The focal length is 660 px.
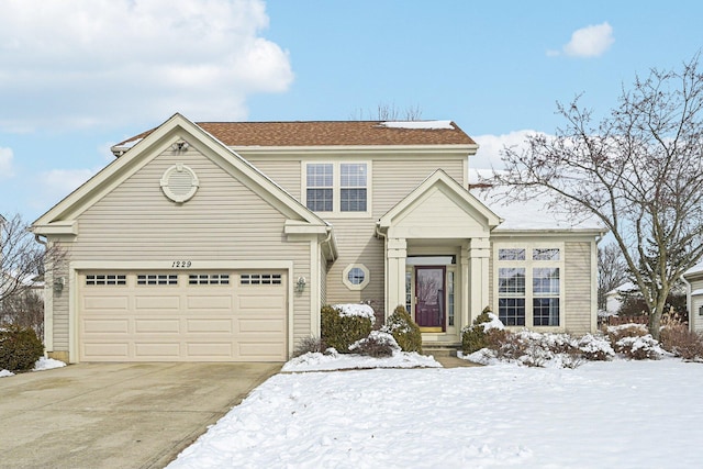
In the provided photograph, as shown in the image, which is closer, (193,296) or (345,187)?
(193,296)

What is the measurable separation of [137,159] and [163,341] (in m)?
4.45

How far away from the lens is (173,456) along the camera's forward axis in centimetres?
673

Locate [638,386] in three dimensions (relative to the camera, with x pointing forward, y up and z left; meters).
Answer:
(10.48, -2.40, -4.55)

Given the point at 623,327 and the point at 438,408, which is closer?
the point at 438,408

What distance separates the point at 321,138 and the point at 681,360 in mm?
11479

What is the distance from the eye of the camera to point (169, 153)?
16219 mm

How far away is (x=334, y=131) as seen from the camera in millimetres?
21125

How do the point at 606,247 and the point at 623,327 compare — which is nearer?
the point at 623,327

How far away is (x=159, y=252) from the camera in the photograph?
1603 cm

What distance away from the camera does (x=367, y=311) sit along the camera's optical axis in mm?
15734

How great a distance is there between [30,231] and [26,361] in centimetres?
345

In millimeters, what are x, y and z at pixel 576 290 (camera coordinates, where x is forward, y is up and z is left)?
(19734, -1671, -6700)

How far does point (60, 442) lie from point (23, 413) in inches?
86.8

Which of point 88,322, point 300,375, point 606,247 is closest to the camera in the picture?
point 300,375

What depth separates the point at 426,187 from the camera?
56.3ft

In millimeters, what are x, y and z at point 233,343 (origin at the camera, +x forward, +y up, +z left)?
(15836, -2603, 2826)

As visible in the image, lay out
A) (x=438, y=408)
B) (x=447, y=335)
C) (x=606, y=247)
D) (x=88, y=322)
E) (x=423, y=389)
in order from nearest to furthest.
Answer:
(x=438, y=408)
(x=423, y=389)
(x=88, y=322)
(x=447, y=335)
(x=606, y=247)

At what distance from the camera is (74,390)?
11.3 metres

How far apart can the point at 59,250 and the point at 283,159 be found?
6.98 metres

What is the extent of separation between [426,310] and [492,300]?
1973mm

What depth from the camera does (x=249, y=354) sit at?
51.9ft

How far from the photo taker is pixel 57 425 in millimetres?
8336
